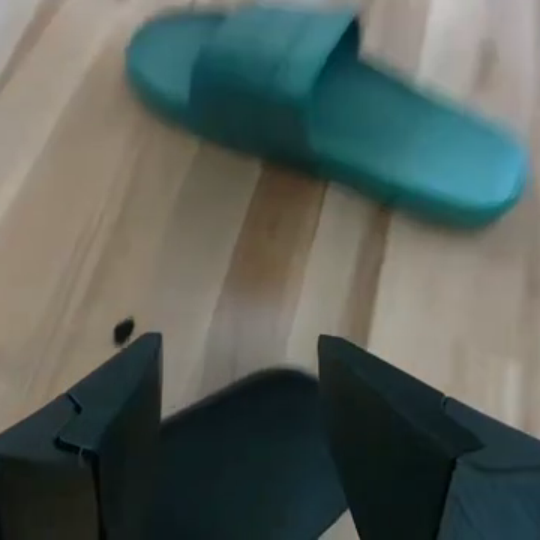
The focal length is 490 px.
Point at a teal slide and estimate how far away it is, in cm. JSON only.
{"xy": [251, 74], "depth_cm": 28.6}
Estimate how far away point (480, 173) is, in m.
0.308
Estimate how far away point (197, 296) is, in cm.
28.4
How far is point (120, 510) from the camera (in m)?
0.069
